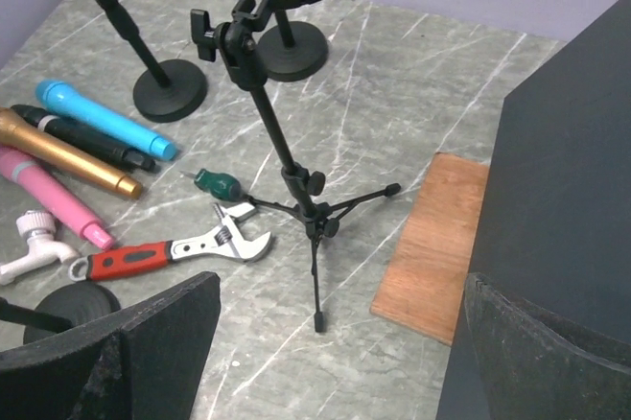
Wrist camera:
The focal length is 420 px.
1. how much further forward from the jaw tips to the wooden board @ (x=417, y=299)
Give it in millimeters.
152
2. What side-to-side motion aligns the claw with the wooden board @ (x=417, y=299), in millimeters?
73 right
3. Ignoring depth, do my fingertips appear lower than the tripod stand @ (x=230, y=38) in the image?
yes
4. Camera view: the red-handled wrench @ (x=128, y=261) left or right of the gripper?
left
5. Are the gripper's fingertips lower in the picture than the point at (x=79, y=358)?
no
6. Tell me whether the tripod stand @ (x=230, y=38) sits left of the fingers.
yes
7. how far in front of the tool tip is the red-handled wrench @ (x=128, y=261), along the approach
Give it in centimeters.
20.9
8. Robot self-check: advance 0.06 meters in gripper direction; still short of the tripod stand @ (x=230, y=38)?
yes
